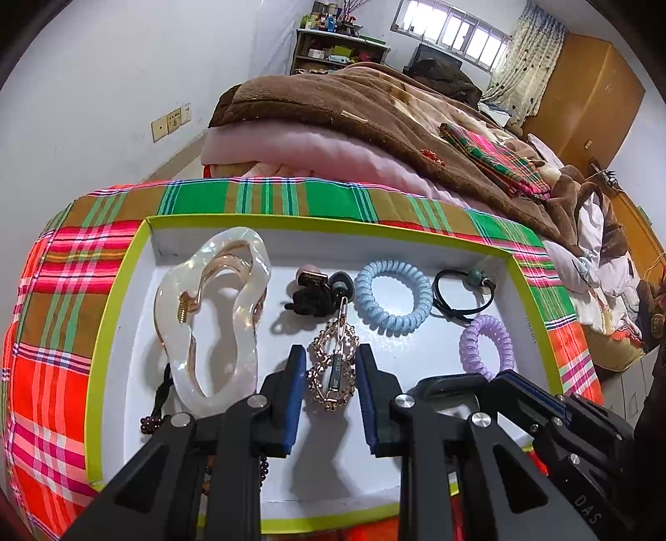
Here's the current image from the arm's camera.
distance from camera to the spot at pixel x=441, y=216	23.3 cm
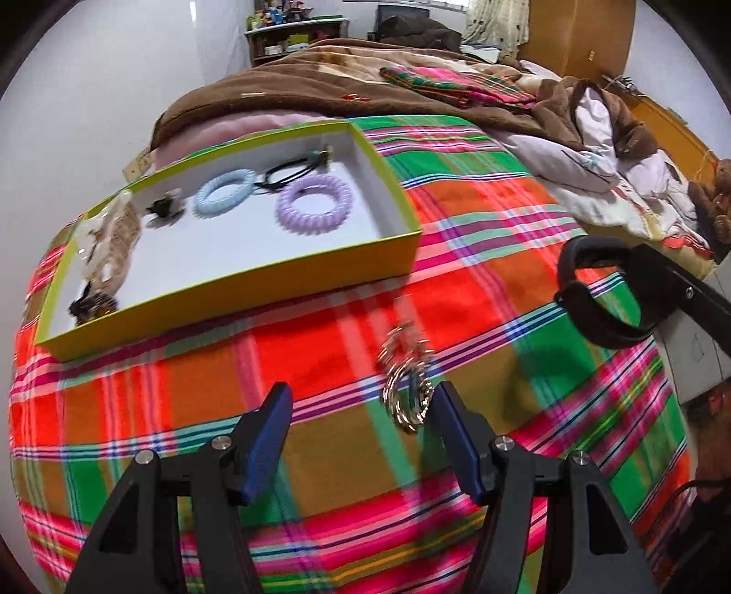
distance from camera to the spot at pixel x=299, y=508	9.6 cm
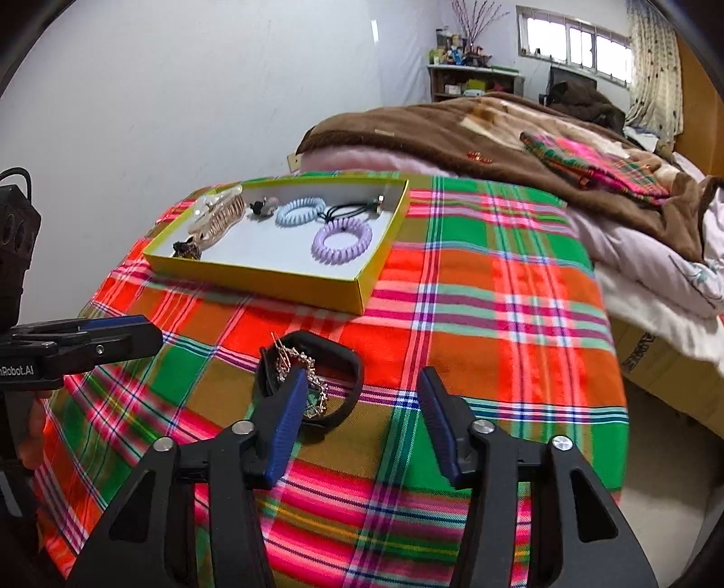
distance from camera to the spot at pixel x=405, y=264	21.8 cm
